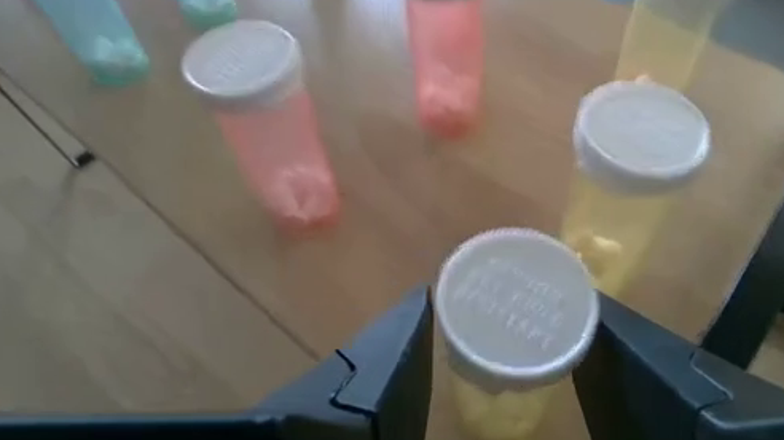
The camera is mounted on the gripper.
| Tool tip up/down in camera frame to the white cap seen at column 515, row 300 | up |
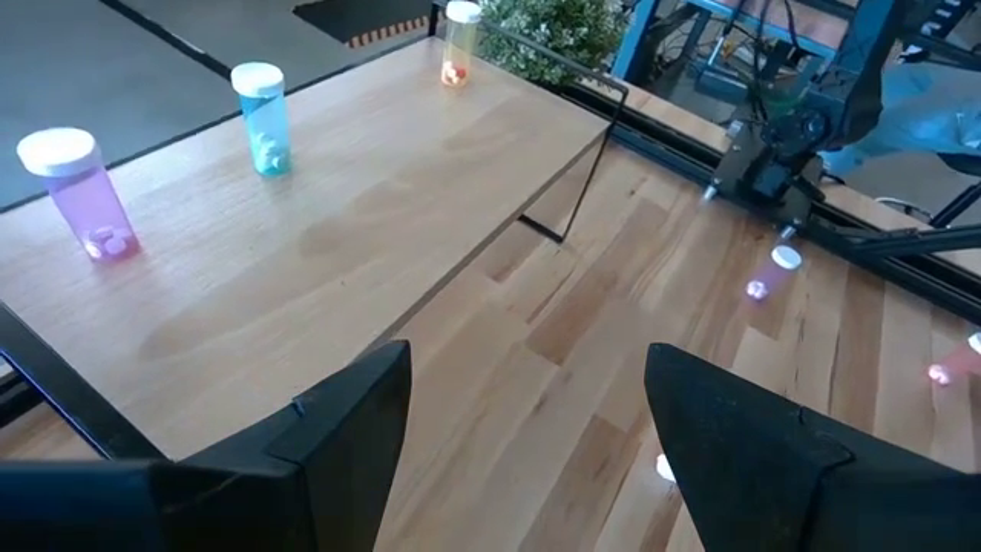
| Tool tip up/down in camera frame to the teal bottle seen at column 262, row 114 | up |
